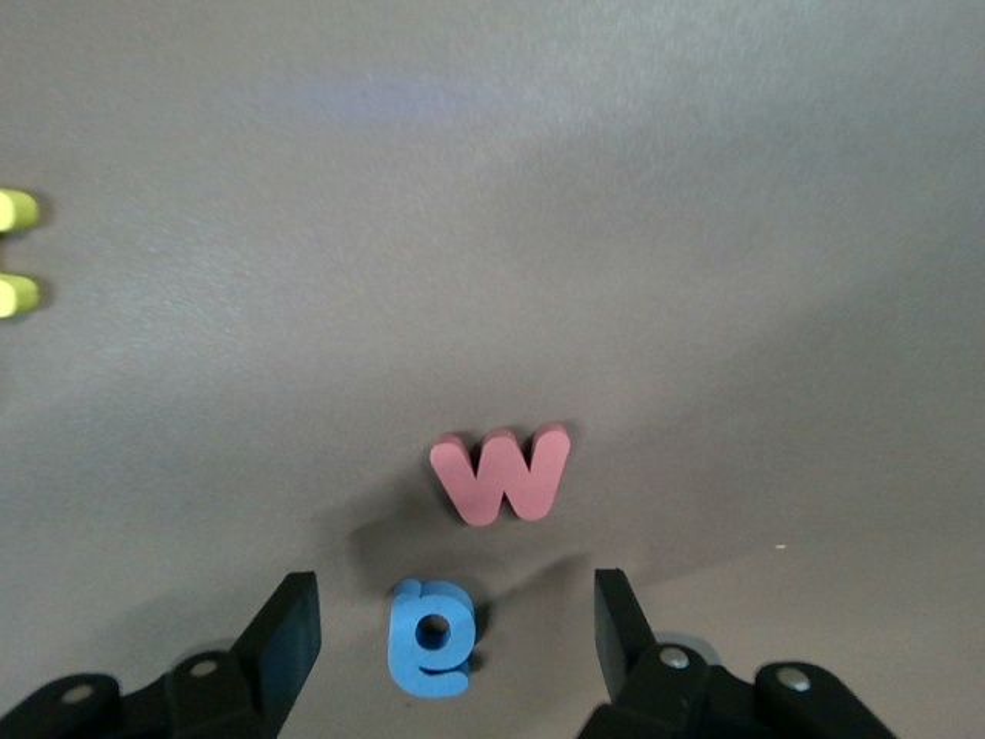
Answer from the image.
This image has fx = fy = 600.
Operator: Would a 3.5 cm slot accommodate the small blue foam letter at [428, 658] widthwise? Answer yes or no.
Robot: yes
